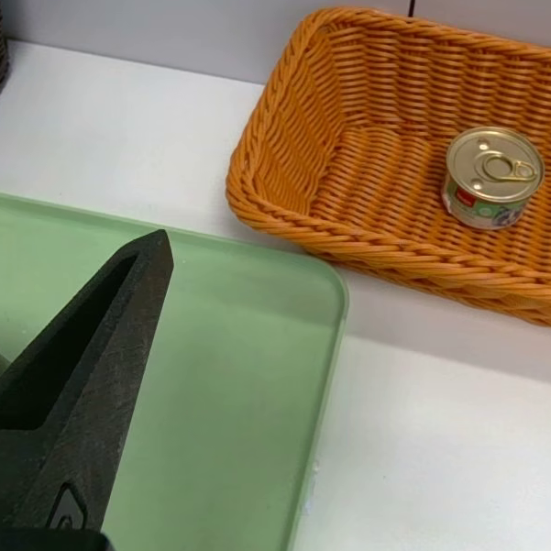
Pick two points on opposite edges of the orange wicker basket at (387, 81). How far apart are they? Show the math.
Actual size ≈ 18.3 cm
Edge pixels: (475, 306), (533, 46)
Size in pixels = √((533 - 475)² + (306 - 46)²) = 266 px
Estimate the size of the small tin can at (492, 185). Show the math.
Actual size ≈ 7.5 cm
Edge pixels: (488, 229), (499, 127)
Size in pixels = √((499 - 488)² + (229 - 127)²) = 103 px
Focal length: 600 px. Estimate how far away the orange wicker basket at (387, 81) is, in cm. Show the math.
Distance = focal length × actual size / size in pixels = 600 × 18.3 / 266 = 41.3 cm
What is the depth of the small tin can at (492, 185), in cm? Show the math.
Distance = focal length × actual size / size in pixels = 600 × 7.5 / 103 = 43.7 cm
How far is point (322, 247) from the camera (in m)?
0.324
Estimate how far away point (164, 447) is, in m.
0.341
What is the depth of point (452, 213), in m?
0.418
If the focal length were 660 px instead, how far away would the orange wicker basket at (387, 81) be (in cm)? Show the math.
Distance = focal length × actual size / size in pixels = 660 × 18.3 / 266 = 45.4 cm
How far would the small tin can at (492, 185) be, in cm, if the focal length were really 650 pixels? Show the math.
Distance = focal length × actual size / size in pixels = 650 × 7.5 / 103 = 47.3 cm
